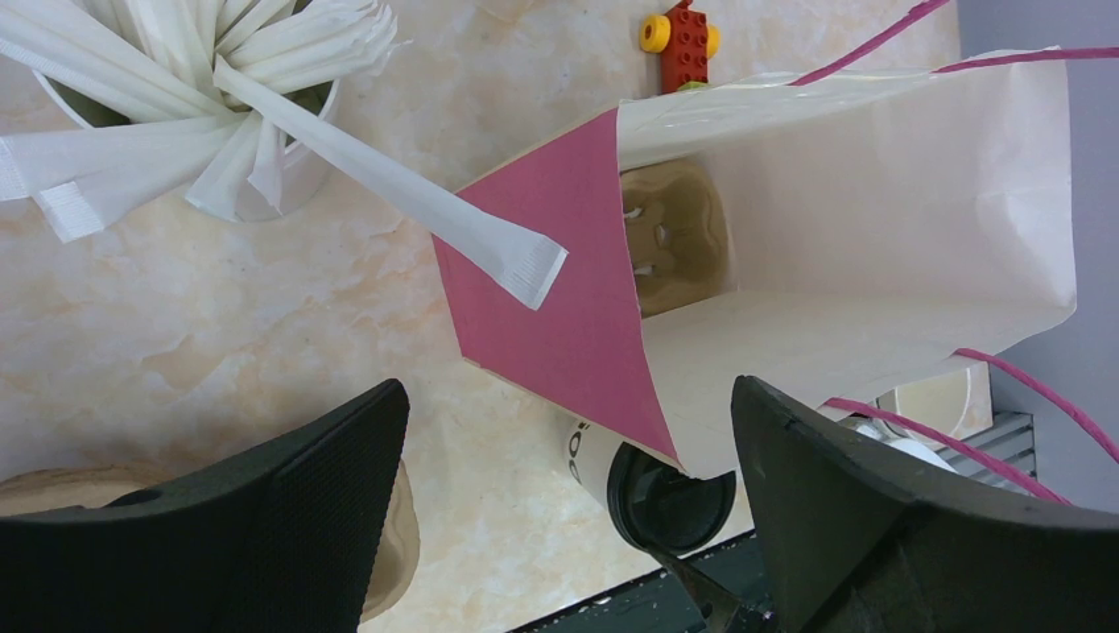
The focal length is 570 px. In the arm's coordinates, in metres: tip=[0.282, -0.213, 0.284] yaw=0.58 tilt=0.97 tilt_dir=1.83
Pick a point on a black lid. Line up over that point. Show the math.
Black lid: pixel (669, 508)
Where the gripper would land: (405, 353)
Gap right in the image ≈ 0.139 m
Gap up in the image ≈ -0.091 m
Image right, in the arm's axes = (cos(yaw), sin(yaw)) = (cos(0.58), sin(0.58)) = (0.836, 0.548)
Image up, in the arm's axes = (-sin(yaw), cos(yaw)) = (-0.548, 0.836)
Move = gap right * image right + gap up * image up = 0.139 * (0.836, 0.548) + (-0.091) * (-0.548, 0.836) = (0.166, 0.000) m
Target = tip + move = (0.282, -0.213) + (0.166, 0.000) = (0.448, -0.213) m
Distance to move = sqrt(0.166^2 + 0.000^2) = 0.166 m
Lined up before moving (within 0.02 m)? 0.166 >= 0.02, so no
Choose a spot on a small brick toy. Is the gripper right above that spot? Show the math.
Small brick toy: pixel (677, 33)
Where the gripper would land: (405, 353)
Gap right in the image ≈ 0.199 m
Gap up in the image ≈ 0.250 m
Image right, in the arm's axes = (cos(yaw), sin(yaw)) = (cos(0.58), sin(0.58)) = (0.836, 0.548)
Image up, in the arm's axes = (-sin(yaw), cos(yaw)) = (-0.548, 0.836)
Move = gap right * image right + gap up * image up = 0.199 * (0.836, 0.548) + 0.250 * (-0.548, 0.836) = (0.029, 0.318) m
Target = tip + move = (0.282, -0.213) + (0.029, 0.318) = (0.311, 0.105) m
Distance to move = sqrt(0.029^2 + 0.318^2) = 0.319 m
Lined up (within 0.02 m)? 0.319 >= 0.02, so no
